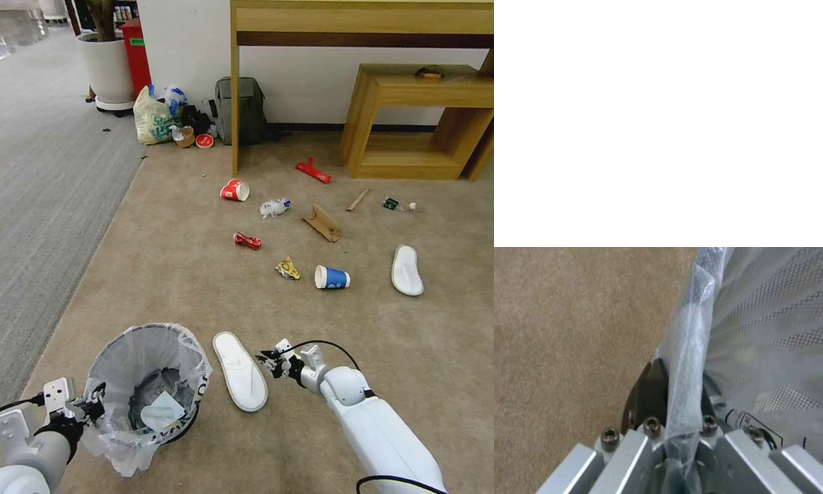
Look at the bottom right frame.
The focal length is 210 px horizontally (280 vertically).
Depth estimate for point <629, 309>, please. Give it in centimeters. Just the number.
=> 45.5
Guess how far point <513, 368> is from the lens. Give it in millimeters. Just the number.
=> 348
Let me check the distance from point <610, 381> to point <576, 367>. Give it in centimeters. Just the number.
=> 6.6
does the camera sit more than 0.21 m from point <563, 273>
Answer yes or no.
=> Yes
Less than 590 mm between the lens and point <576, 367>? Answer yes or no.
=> Yes
